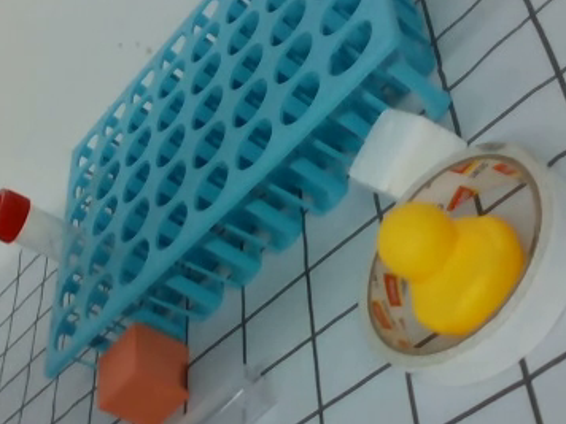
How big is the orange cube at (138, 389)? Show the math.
Physical size ≈ 4.7 cm
Edges: (125, 419), (163, 334)
Size in the image = √((163 − 125)² + (419 − 334)²) = 93 px
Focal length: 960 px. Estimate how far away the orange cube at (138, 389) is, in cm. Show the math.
Distance from the camera = focal length × physical size ÷ size in the image = 960 × 4.7 ÷ 93 = 48.5 cm
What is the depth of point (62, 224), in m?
0.534
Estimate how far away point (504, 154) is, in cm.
34.6
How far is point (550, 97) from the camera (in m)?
0.368
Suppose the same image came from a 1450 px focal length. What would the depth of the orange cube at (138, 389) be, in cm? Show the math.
Distance from the camera = focal length × physical size ÷ size in the image = 1450 × 4.7 ÷ 93 = 73.3 cm
